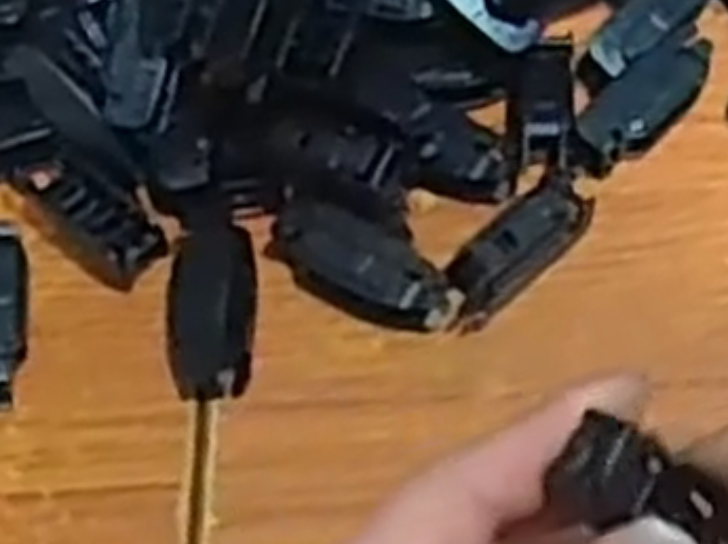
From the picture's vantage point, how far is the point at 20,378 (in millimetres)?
436

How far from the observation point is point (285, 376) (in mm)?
427

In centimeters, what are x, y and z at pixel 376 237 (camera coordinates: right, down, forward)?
(0.3, -0.9, 42.6)

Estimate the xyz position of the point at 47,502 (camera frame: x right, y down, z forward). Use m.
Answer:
(-0.078, 0.057, 0.420)

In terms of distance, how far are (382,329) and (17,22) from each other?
5.29 inches

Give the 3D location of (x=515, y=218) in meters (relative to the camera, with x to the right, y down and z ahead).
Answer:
(0.040, -0.014, 0.427)

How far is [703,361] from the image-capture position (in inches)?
16.49

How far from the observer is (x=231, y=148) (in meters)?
0.440

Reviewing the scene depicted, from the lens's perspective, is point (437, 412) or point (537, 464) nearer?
point (537, 464)

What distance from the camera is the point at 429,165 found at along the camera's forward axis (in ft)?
1.430

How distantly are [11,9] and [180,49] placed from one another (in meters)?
0.056

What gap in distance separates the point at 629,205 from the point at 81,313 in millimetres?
150

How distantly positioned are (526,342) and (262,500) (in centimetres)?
7.8

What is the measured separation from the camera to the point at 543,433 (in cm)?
31.2

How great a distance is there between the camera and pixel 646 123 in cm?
44.2

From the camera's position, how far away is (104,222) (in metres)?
0.441

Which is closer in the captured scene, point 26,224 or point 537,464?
point 537,464

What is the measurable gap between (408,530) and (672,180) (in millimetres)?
177

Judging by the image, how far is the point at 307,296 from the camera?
437mm

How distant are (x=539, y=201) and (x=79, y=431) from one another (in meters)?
0.132
